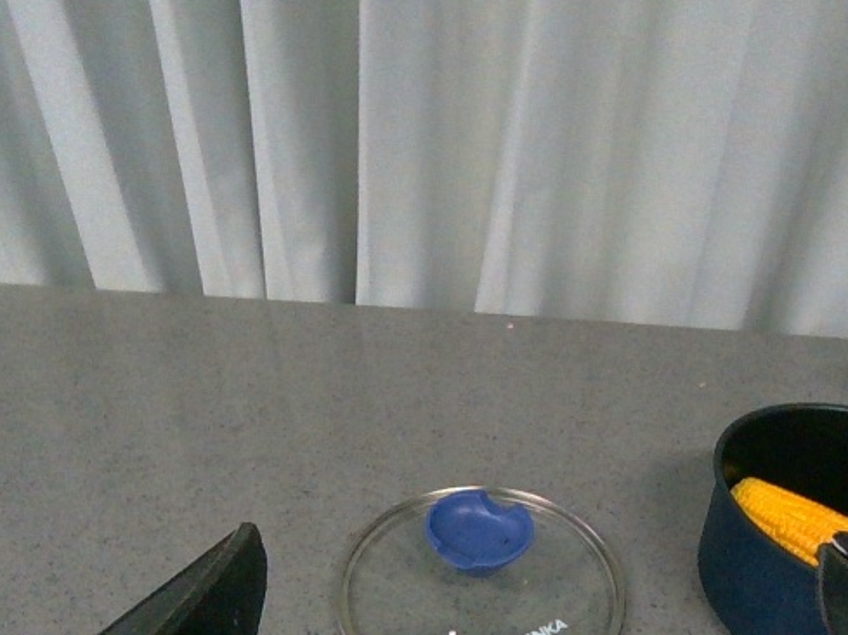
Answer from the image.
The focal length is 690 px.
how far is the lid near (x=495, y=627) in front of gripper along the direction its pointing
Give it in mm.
About 197 millimeters.

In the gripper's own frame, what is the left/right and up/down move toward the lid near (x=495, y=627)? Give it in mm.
Right: 5 millimeters / down: 231 millimeters.

